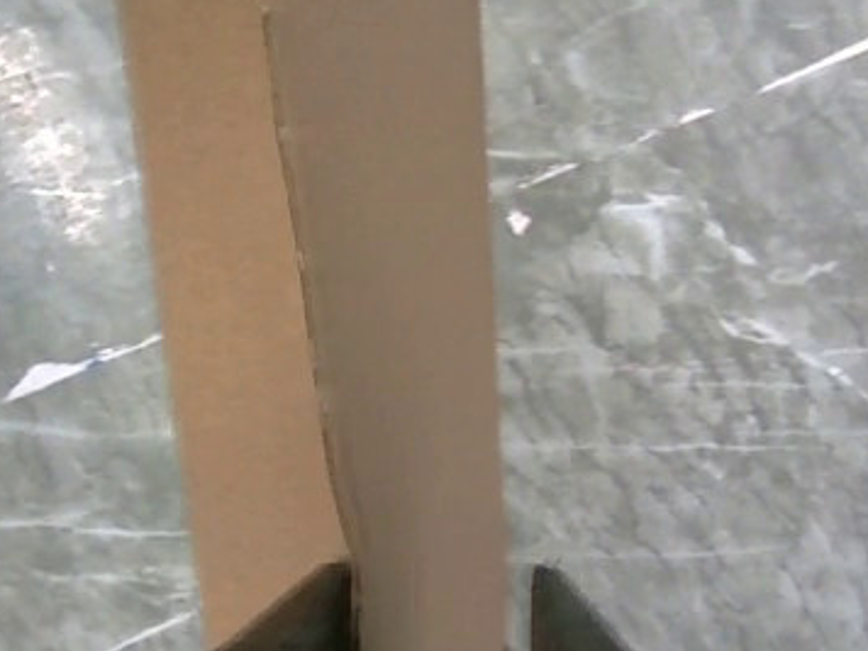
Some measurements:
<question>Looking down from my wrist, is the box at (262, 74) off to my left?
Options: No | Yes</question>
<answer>Yes</answer>
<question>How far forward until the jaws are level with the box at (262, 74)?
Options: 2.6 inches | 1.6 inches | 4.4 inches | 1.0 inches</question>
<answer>1.6 inches</answer>
